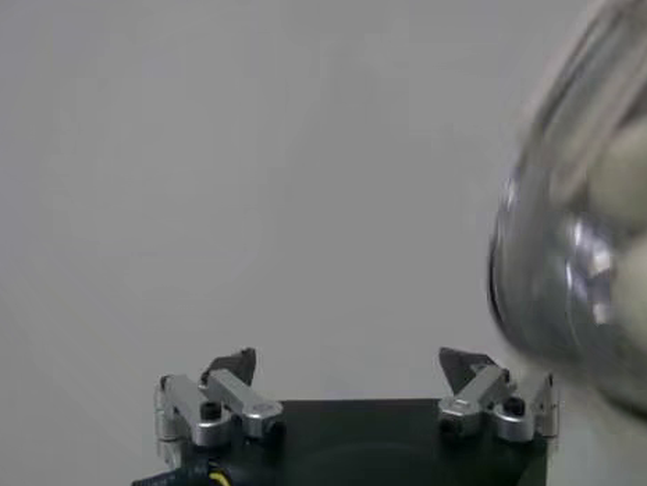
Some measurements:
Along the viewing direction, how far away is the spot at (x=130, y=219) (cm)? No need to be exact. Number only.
46

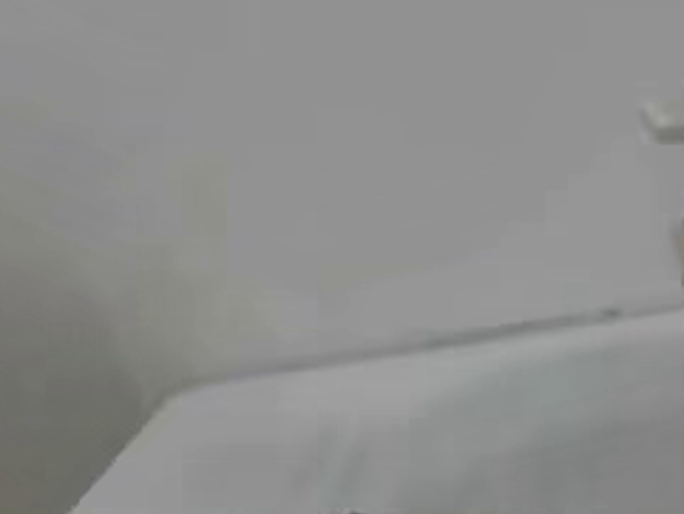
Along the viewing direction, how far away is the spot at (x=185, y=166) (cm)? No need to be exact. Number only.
74

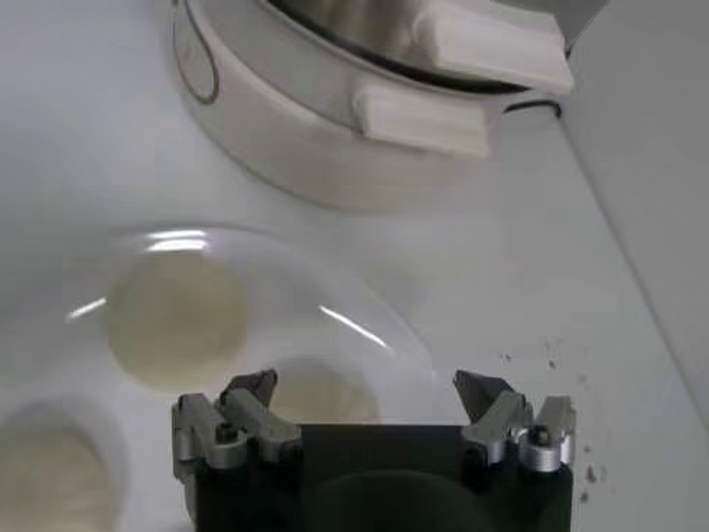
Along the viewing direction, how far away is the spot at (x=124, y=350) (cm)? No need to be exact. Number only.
28

